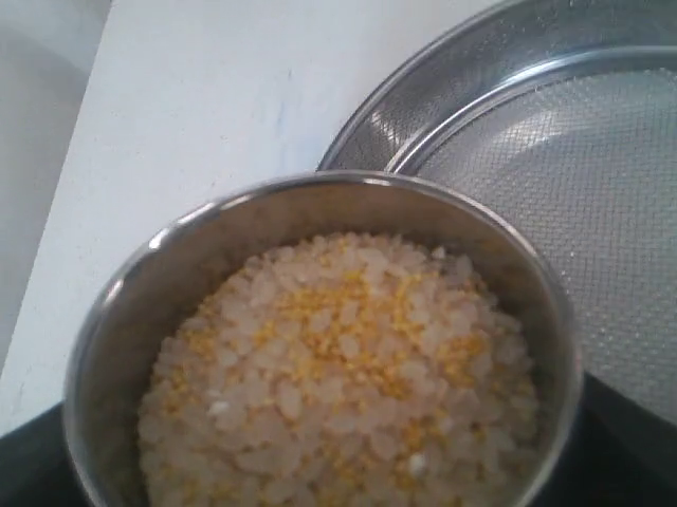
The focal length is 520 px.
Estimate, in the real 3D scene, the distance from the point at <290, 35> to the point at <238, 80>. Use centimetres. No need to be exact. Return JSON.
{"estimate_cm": 5}

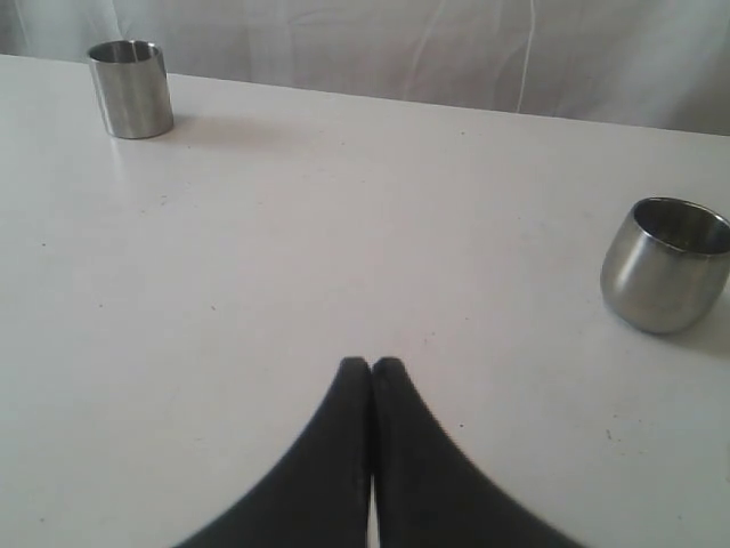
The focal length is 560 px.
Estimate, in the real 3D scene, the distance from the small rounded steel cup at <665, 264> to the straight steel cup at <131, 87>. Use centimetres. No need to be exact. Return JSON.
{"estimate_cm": 50}

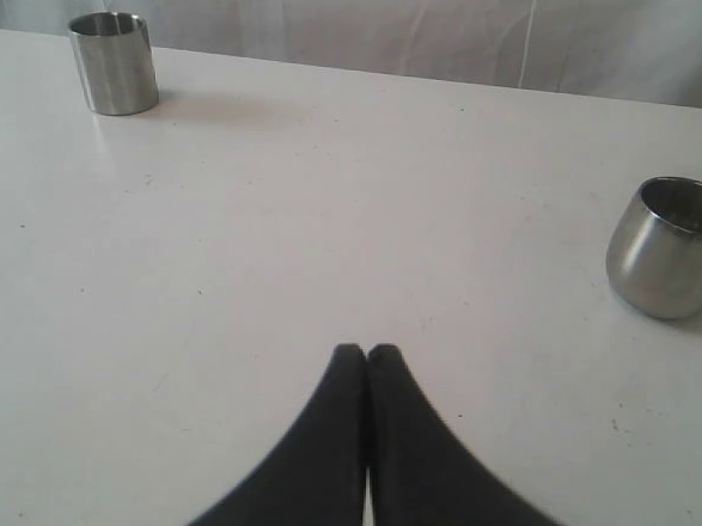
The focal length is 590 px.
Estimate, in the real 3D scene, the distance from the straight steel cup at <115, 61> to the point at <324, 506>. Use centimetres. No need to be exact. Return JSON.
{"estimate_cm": 58}

